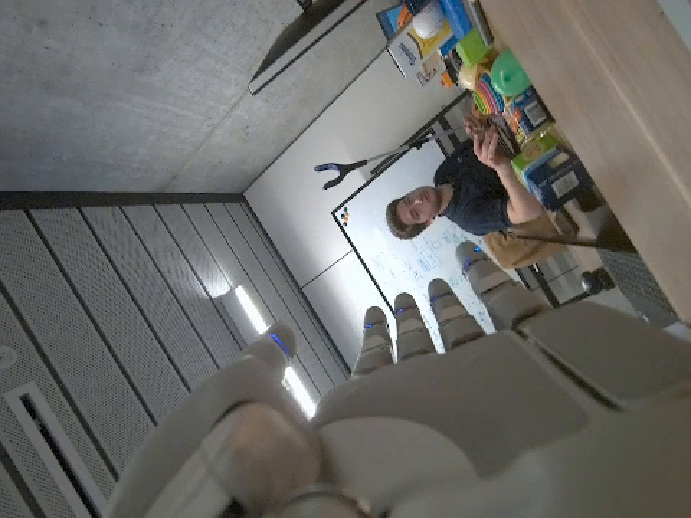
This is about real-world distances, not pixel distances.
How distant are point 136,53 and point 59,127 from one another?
395 millimetres

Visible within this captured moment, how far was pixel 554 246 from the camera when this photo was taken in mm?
1344

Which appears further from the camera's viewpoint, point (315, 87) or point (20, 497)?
point (315, 87)

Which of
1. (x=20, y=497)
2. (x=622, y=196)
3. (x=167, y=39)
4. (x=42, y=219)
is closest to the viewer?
(x=622, y=196)

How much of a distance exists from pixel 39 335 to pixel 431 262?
1.899 m

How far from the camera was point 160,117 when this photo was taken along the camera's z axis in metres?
1.484

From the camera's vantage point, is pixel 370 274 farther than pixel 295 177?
No

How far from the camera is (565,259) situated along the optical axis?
1954 millimetres

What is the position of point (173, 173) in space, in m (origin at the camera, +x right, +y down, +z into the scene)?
(-1.017, -0.460, 1.914)

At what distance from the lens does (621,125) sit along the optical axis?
31.1 cm

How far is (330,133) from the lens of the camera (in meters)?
2.396

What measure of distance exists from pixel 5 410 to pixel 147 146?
112.1 centimetres

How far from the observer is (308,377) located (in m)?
2.227

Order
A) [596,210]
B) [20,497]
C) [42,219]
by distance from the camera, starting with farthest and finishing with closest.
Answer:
[42,219] > [20,497] > [596,210]

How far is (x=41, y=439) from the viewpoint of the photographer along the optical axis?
101.6cm

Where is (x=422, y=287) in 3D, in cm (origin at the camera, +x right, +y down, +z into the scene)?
(50.4, 17.4, 208.1)

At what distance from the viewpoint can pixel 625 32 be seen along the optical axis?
24.1 centimetres

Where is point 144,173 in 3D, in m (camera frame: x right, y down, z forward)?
(-1.081, -0.419, 1.744)

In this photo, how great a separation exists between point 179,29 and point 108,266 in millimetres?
994

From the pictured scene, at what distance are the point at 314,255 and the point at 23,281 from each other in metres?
1.704

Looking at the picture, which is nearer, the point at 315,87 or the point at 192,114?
the point at 192,114

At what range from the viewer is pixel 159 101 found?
1.403 meters

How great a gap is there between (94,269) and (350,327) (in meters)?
1.722
